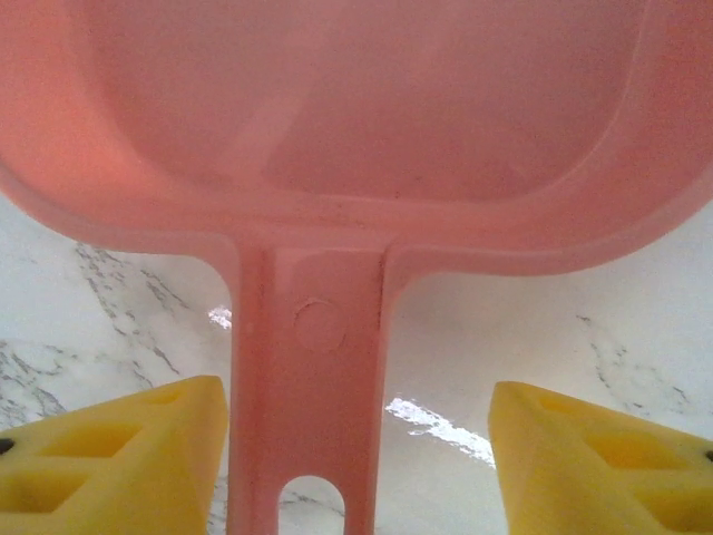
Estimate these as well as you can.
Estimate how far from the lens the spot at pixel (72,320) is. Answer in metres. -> 0.117
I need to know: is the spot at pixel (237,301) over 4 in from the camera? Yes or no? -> No.
